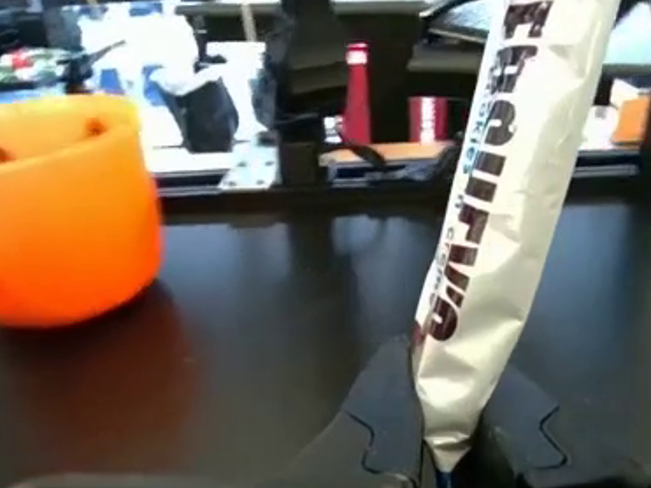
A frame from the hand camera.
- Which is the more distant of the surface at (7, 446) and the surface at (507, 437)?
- the surface at (7, 446)
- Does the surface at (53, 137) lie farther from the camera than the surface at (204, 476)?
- yes
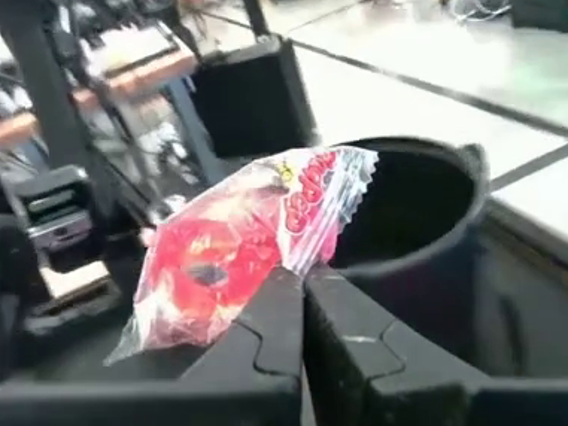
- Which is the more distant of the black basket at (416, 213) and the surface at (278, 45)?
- the surface at (278, 45)
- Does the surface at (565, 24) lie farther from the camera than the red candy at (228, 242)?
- yes
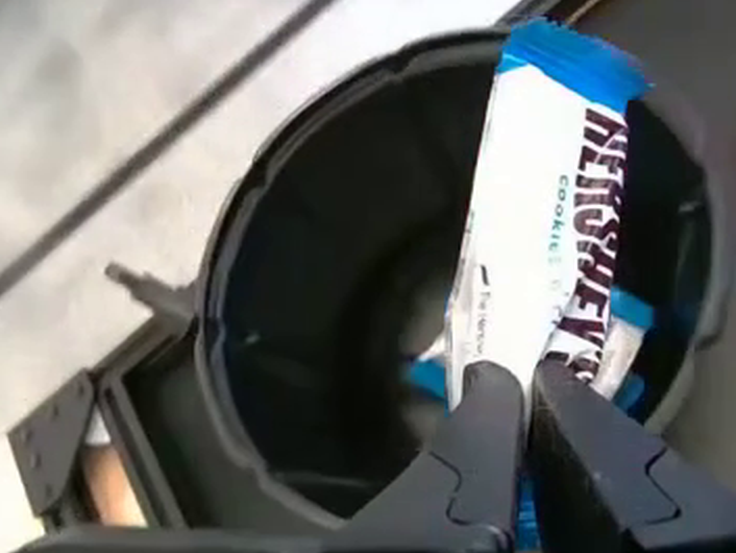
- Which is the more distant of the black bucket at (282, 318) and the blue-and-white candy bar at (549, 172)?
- the black bucket
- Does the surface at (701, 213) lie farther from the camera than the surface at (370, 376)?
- no
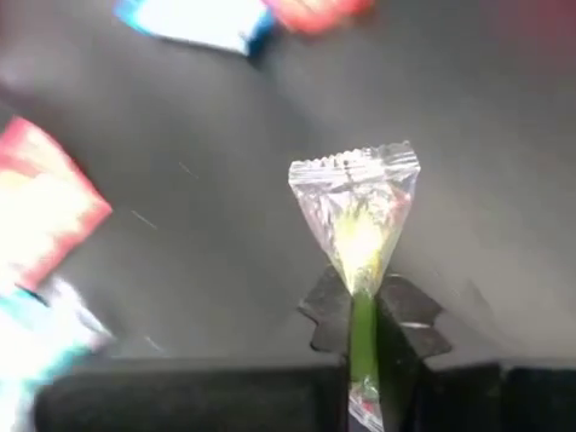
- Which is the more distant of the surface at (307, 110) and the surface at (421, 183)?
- the surface at (307, 110)
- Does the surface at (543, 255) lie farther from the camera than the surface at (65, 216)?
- no
